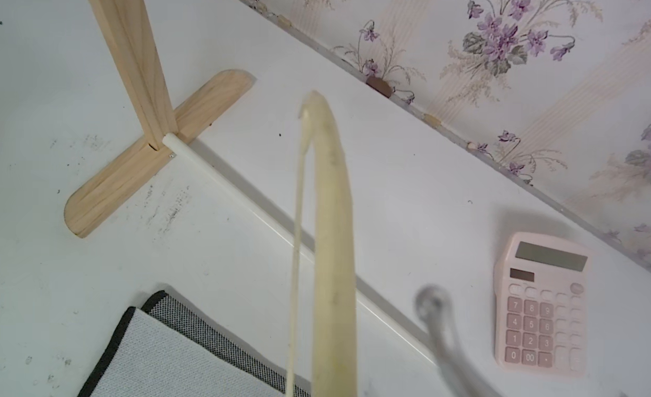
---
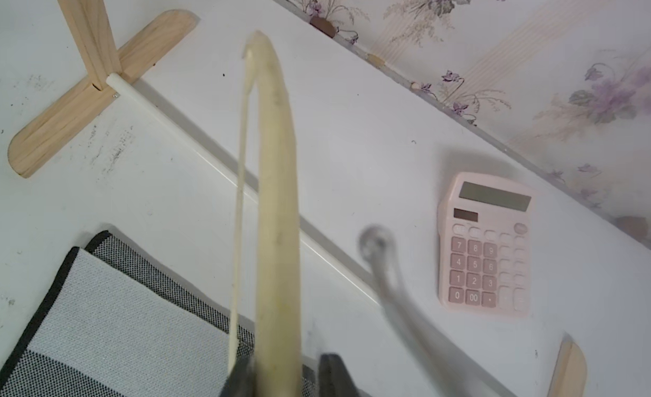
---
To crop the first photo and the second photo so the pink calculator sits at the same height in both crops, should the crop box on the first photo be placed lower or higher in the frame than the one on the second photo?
lower
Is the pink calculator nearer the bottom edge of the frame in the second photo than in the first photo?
no
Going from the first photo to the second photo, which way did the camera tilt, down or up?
down
